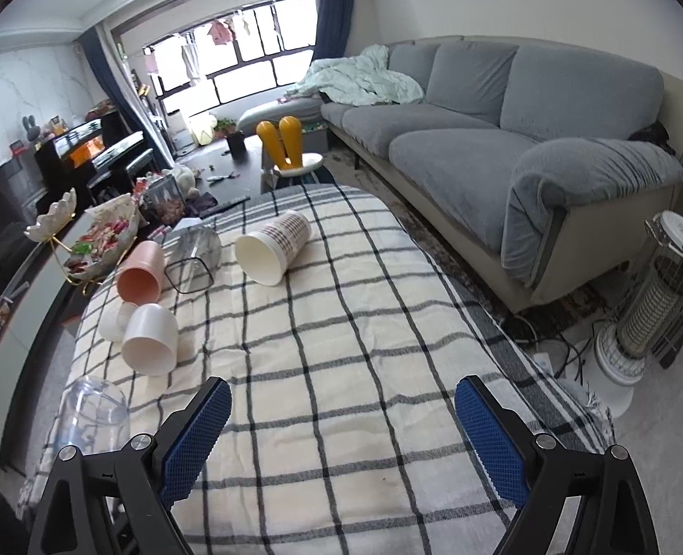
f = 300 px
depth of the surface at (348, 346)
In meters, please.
Estimated at 0.283 m.
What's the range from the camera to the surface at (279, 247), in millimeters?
Roughly 341 mm.
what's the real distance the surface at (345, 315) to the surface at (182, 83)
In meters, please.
~4.849 m
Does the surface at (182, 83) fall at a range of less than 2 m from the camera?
no
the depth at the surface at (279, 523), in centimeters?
16.4 cm or so.
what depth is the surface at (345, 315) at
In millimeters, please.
314 mm.
